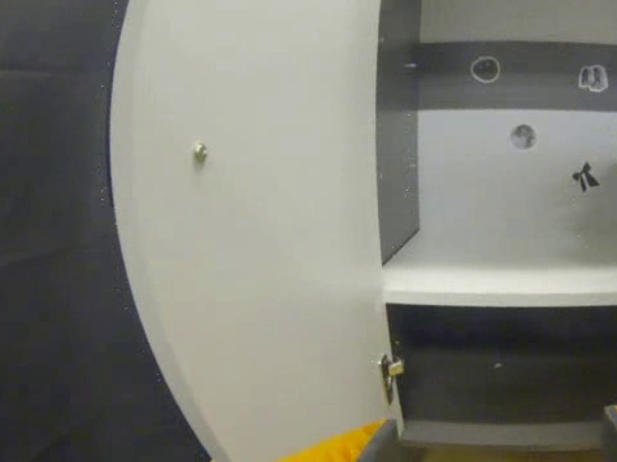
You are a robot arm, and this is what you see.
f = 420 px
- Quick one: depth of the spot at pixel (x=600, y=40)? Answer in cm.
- 40.7 cm
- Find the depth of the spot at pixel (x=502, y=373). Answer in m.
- 0.466 m
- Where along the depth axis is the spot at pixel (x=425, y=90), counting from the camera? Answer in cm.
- 51.8 cm
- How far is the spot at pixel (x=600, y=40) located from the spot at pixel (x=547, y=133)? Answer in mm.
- 180 mm
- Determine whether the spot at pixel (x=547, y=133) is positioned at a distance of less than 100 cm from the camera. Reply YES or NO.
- YES
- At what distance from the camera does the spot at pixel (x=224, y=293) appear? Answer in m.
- 0.190 m
